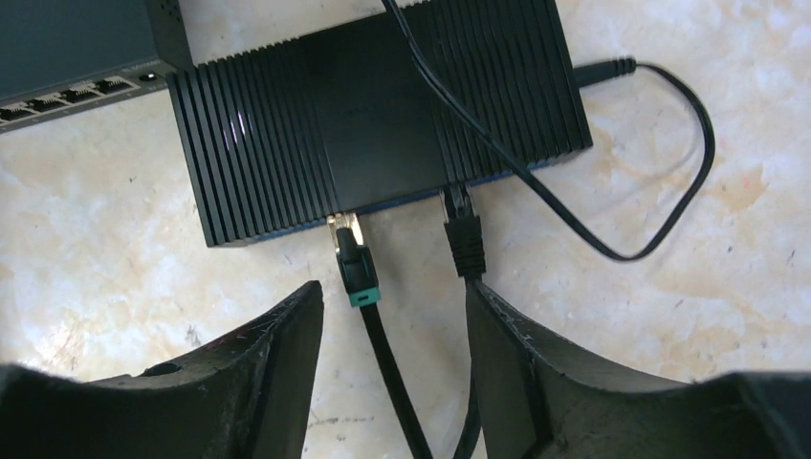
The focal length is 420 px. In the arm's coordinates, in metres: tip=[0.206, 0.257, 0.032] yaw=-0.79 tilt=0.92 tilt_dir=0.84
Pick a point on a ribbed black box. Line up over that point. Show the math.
Ribbed black box: pixel (382, 115)
Spot straight below the gripper: (398, 285)
Gap right in the image ≈ -0.003 m
Gap up in the image ≈ 0.061 m
Image right, in the arm's axes = (cos(yaw), sin(yaw)) = (cos(-0.79), sin(-0.79)) = (0.704, -0.710)
Image up, in the arm's axes = (-sin(yaw), cos(yaw)) = (0.710, 0.704)
Move = gap right × image right + gap up × image up = -0.003 × (0.704, -0.710) + 0.061 × (0.710, 0.704) = (0.041, 0.045) m
New position = tip + move = (0.206, 0.257) + (0.041, 0.045) = (0.247, 0.302) m
Length of the move = √(0.041² + 0.045²) = 0.061 m
Lined up already (within 0.02 m)? 0.061 ≥ 0.02, so no
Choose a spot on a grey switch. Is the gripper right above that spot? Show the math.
Grey switch: pixel (76, 47)
Spot straight below the gripper: (398, 285)
Gap right in the image ≈ -0.119 m
Gap up in the image ≈ 0.089 m
Image right, in the arm's axes = (cos(yaw), sin(yaw)) = (cos(-0.79), sin(-0.79)) = (0.704, -0.710)
Image up, in the arm's axes = (-sin(yaw), cos(yaw)) = (0.710, 0.704)
Move = gap right × image right + gap up × image up = -0.119 × (0.704, -0.710) + 0.089 × (0.710, 0.704) = (-0.021, 0.147) m
New position = tip + move = (0.206, 0.257) + (-0.021, 0.147) = (0.185, 0.404) m
Length of the move = √((-0.021)² + 0.147²) = 0.148 m
Lined up (within 0.02 m)? 0.148 ≥ 0.02, so no
